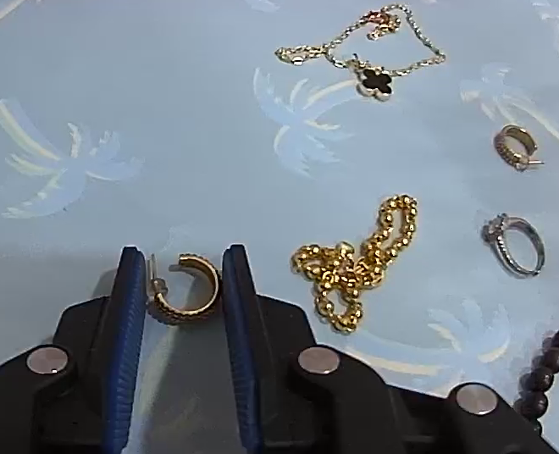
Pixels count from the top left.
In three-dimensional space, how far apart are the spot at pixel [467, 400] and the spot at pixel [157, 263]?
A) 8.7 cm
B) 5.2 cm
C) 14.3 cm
A
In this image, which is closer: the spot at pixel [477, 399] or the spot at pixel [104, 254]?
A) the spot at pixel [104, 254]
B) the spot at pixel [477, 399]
B
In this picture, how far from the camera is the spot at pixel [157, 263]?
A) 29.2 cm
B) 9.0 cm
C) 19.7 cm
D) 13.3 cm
D
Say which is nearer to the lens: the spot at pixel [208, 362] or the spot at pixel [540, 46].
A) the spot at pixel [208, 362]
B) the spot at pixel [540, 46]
A
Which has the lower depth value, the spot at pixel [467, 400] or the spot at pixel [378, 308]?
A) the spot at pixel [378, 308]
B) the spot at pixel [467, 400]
B
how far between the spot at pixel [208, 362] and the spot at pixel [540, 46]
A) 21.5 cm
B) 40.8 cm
A
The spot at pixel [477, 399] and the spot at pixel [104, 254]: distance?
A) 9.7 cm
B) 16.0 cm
A
